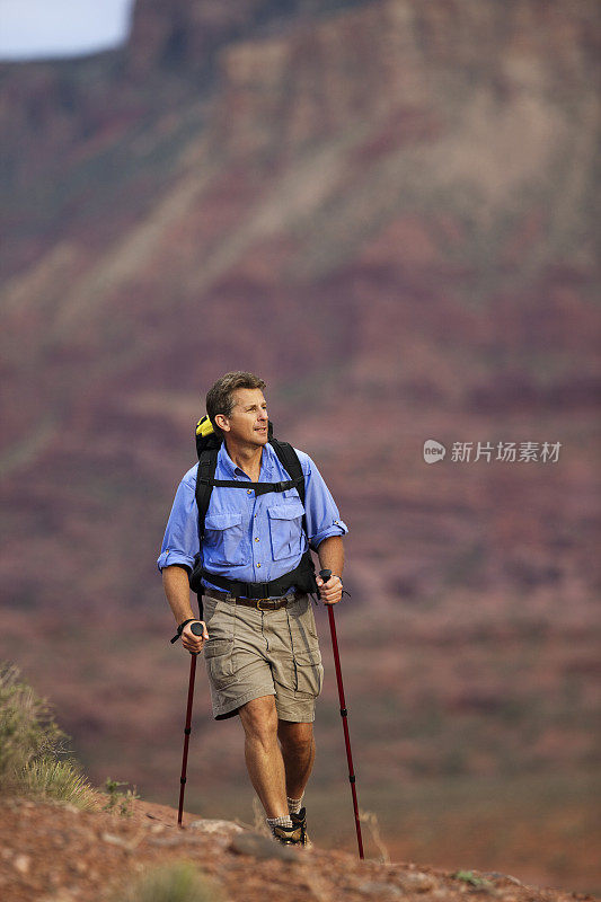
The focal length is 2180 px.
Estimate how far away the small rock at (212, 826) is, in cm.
1168.4
